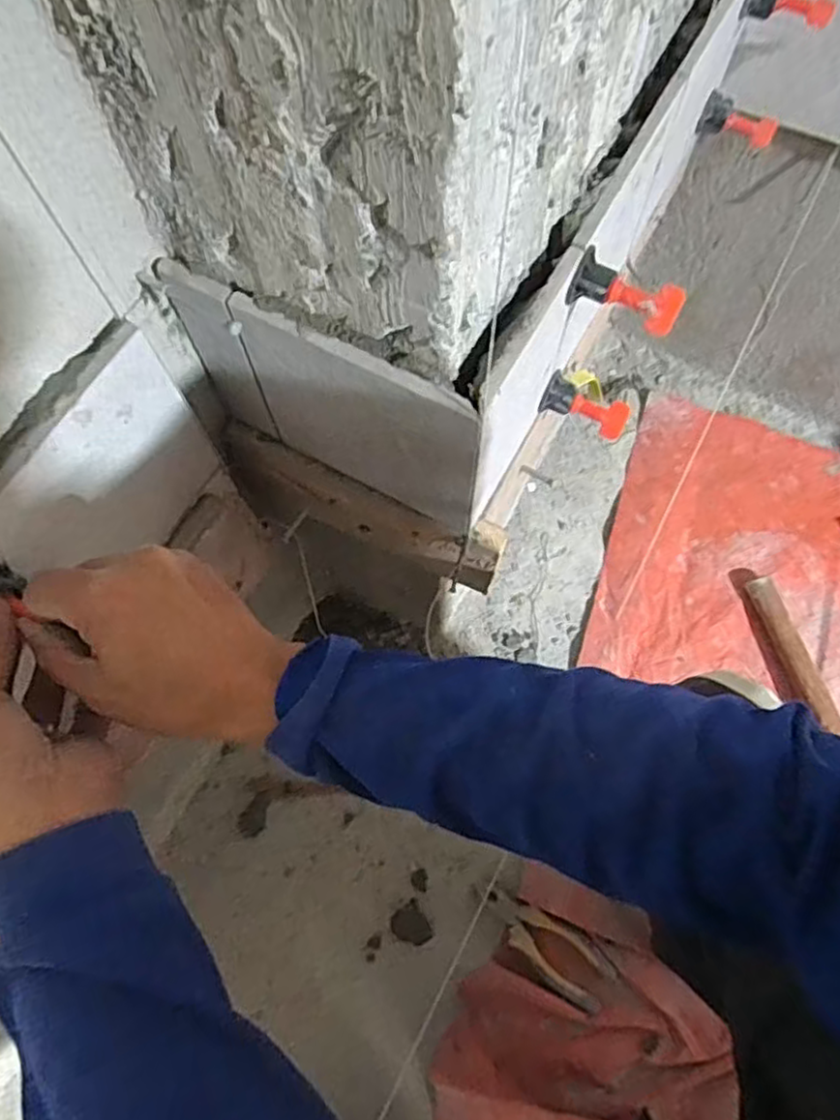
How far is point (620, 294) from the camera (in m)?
0.367
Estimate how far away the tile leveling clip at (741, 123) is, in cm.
57.0
